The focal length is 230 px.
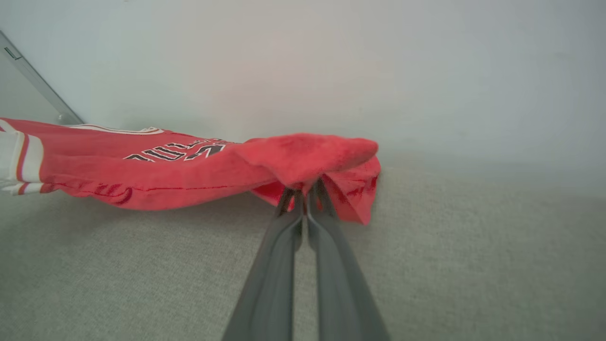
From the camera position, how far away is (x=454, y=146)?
0.382 meters

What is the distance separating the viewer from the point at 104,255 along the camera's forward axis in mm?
205

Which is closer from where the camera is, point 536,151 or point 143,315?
point 143,315

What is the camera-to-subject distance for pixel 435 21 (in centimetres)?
27.7

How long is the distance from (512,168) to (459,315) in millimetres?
348

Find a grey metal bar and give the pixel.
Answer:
(32,75)

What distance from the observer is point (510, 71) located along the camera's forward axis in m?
0.286

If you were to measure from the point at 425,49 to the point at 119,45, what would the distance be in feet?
1.865

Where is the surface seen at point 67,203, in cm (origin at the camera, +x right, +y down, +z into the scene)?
(-27.2, 4.1, 25.9)

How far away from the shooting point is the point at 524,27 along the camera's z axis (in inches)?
9.93

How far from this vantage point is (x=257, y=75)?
0.406 metres

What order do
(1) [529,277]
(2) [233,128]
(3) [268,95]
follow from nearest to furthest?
1. (1) [529,277]
2. (3) [268,95]
3. (2) [233,128]

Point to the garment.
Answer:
(142, 174)

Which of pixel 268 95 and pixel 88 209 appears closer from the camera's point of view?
pixel 88 209

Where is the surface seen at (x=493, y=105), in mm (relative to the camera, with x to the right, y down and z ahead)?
(272, -89, 320)

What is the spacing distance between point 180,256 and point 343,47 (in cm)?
32.7

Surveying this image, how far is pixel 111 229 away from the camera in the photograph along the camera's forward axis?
226 mm

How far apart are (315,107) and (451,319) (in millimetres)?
347

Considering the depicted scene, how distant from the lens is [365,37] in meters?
0.313
